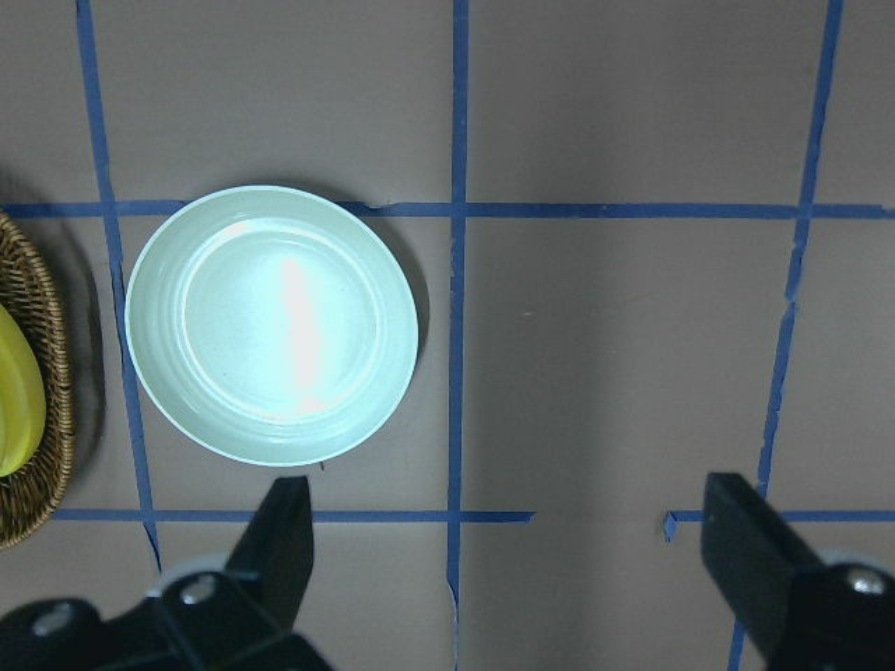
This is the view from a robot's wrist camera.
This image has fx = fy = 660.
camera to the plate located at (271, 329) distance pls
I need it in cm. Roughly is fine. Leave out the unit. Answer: 46
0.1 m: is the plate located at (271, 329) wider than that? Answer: yes
